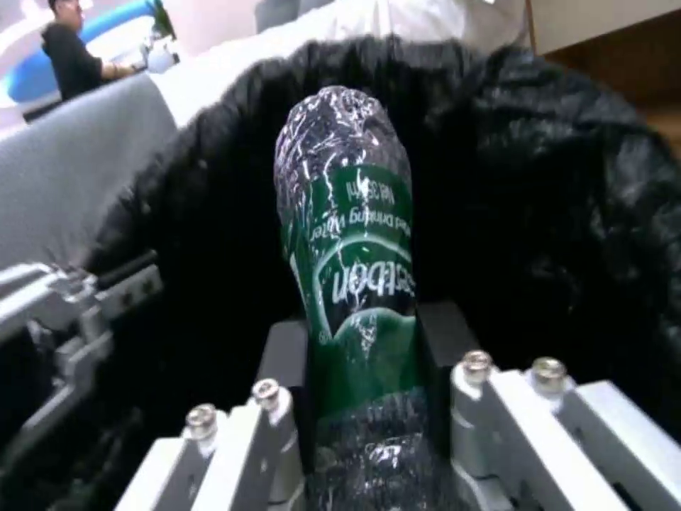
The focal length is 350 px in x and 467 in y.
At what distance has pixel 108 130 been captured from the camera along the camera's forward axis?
0.478 meters

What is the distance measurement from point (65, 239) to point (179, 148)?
373mm

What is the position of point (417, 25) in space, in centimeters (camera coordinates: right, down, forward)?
(17.5, -38.5, 78.9)

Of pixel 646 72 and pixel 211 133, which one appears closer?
pixel 211 133

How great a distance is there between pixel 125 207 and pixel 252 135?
0.070m

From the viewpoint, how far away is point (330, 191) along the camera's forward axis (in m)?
0.114

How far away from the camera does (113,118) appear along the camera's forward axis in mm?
486

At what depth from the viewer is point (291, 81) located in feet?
0.522

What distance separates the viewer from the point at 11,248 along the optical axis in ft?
1.333

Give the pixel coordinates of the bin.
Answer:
(553, 213)

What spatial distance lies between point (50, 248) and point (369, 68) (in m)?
0.468

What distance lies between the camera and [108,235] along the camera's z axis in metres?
0.170

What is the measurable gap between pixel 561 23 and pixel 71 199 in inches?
43.01

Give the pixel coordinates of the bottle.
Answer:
[351, 249]

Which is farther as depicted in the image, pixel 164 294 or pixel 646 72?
pixel 646 72

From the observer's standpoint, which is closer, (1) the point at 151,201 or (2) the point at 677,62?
(1) the point at 151,201

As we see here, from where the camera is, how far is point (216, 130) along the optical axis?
16.9 centimetres

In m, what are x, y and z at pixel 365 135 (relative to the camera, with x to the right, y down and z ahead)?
(0.009, -0.030, 0.119)

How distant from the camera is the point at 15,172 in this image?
0.422 m
